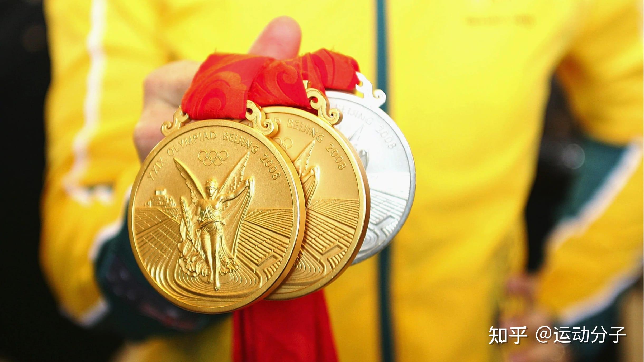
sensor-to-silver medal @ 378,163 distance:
25cm
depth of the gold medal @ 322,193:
24cm
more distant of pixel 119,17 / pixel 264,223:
pixel 119,17
